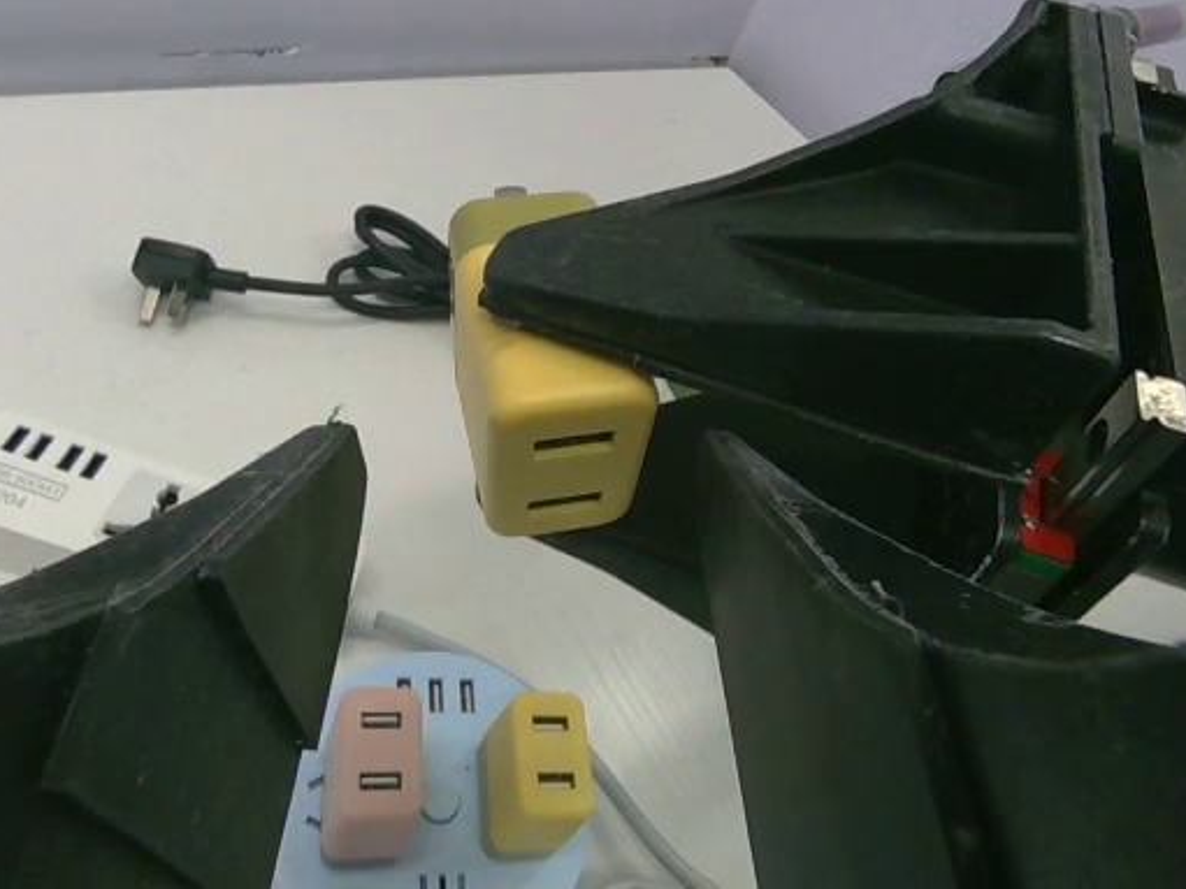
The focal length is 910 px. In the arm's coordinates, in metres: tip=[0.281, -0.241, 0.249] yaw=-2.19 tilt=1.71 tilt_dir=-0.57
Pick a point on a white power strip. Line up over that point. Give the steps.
White power strip: pixel (35, 493)
Going straight down, the gripper lands at: (525, 439)
Gap right in the picture ≈ -0.129 m
Gap up in the picture ≈ 0.107 m (measured in the arm's xy plane; from this camera angle, the point appears below the landing spot)
Picture right, in the arm's axes = (cos(yaw), sin(yaw)) = (cos(-2.19), sin(-2.19)) = (-0.580, -0.814)
Picture up, in the arm's axes = (-sin(yaw), cos(yaw)) = (0.814, -0.580)
Move = gap right × picture right + gap up × picture up = -0.129 × (-0.580, -0.814) + 0.107 × (0.814, -0.580) = (0.162, 0.043) m
Target = tip + move = (0.281, -0.241) + (0.162, 0.043) = (0.443, -0.198) m
Length of the move = √(0.162² + 0.043²) = 0.168 m
Already lined up (within 0.02 m)? 0.168 ≥ 0.02, so no
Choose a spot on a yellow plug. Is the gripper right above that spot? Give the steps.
Yellow plug: pixel (534, 750)
Going straight down, the gripper lands at: (525, 439)
Gap right in the picture ≈ 0.055 m
Gap up in the picture ≈ 0.023 m (measured in the arm's xy plane; from this camera angle, the point appears below the landing spot)
Picture right, in the arm's axes = (cos(yaw), sin(yaw)) = (cos(-2.19), sin(-2.19)) = (-0.580, -0.814)
Picture up, in the arm's axes = (-sin(yaw), cos(yaw)) = (0.814, -0.580)
Move = gap right × picture right + gap up × picture up = 0.055 × (-0.580, -0.814) + 0.023 × (0.814, -0.580) = (-0.013, -0.058) m
Target = tip + move = (0.281, -0.241) + (-0.013, -0.058) = (0.268, -0.299) m
Length of the move = √((-0.013)² + (-0.058)²) = 0.059 m
Lined up (within 0.02 m)? 0.059 ≥ 0.02, so no
